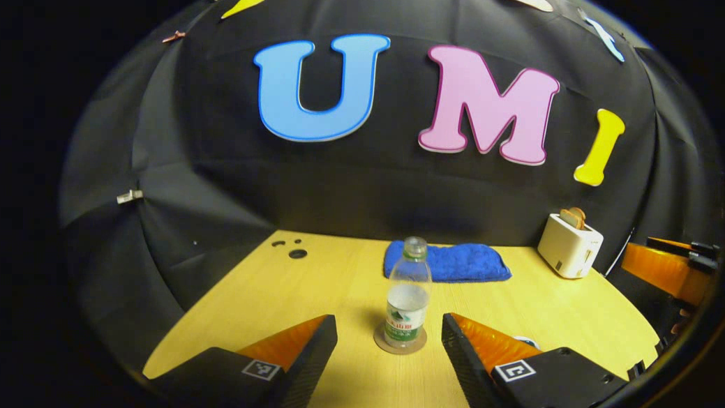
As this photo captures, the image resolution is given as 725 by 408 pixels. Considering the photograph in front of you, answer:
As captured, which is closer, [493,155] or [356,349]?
[356,349]

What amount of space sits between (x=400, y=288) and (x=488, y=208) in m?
0.432

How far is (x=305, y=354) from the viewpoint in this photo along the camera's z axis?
0.091 m

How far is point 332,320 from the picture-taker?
141 millimetres

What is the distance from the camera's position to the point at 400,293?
0.883 feet

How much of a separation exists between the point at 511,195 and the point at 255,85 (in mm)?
789

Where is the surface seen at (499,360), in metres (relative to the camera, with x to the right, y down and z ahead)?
(0.065, 0.088, 0.068)

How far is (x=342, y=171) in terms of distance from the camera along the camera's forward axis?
566mm

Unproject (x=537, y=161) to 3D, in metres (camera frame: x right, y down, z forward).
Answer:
(0.457, -0.139, 0.450)

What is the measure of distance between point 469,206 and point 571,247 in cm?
35.8

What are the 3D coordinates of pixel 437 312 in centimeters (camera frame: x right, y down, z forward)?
(15.3, 26.1, 40.3)

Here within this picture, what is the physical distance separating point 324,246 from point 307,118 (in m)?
0.426

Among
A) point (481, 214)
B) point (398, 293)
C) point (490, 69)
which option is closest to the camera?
point (398, 293)

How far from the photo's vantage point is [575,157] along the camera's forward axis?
41.3 cm

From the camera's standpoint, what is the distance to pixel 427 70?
0.414 metres

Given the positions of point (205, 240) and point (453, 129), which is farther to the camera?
point (205, 240)

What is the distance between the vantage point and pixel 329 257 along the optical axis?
2.036ft

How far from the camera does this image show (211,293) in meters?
0.429

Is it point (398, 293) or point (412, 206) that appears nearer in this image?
point (398, 293)

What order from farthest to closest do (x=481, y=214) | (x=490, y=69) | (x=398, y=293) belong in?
1. (x=481, y=214)
2. (x=490, y=69)
3. (x=398, y=293)

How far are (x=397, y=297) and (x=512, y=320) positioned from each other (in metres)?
0.309

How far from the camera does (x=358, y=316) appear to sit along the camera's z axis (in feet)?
1.328

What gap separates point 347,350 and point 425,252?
0.260 metres
